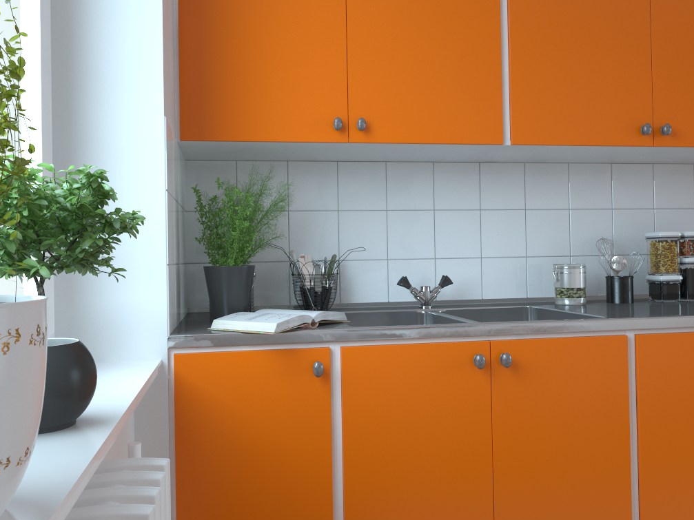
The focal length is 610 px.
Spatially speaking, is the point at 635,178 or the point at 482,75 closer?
the point at 482,75

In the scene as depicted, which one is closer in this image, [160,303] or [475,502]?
[160,303]

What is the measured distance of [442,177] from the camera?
2.35 m

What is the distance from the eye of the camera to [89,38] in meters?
1.48

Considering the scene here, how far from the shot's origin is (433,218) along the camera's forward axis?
2349 millimetres

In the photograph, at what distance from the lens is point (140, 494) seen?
0.85 m

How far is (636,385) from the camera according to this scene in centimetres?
177

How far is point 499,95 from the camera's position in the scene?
2015 millimetres

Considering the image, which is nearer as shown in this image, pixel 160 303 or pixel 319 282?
pixel 160 303

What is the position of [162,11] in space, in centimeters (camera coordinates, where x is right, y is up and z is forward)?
(-47, 63, 153)

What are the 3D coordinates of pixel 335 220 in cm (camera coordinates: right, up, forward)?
(-4, 15, 228)

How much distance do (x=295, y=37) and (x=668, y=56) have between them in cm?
129

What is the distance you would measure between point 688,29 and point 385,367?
1622 mm

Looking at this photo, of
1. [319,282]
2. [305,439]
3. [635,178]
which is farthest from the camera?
[635,178]

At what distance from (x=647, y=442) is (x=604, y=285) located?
0.85 m

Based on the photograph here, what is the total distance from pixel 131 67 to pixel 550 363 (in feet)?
4.44

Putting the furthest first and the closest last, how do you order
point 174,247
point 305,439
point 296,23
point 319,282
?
point 319,282 → point 296,23 → point 174,247 → point 305,439

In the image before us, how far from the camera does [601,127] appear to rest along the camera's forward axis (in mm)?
2085

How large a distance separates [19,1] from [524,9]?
153 centimetres

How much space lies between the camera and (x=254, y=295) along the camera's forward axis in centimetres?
222

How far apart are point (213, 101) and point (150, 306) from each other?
689 mm

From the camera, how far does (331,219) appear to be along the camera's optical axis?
2.27m

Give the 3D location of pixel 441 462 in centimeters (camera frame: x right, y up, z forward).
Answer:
(25, -54, 165)
